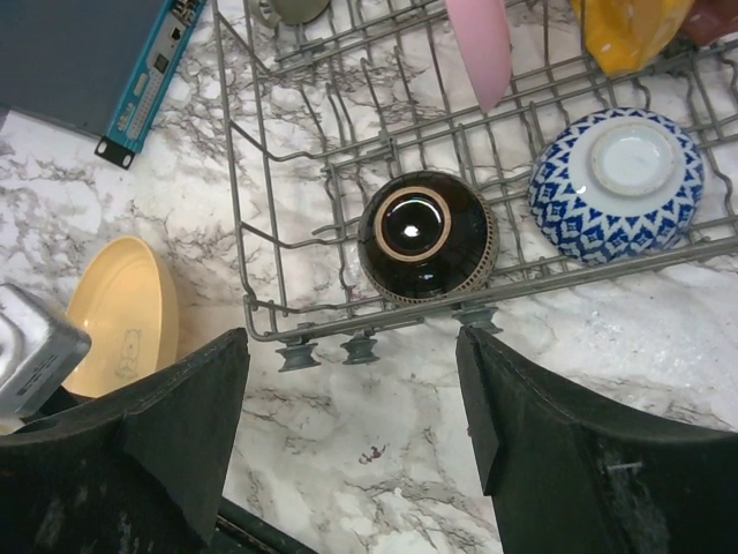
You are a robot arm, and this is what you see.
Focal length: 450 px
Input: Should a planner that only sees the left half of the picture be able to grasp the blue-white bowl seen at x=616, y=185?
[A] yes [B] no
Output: B
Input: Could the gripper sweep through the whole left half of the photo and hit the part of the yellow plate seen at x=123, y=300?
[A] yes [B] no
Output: A
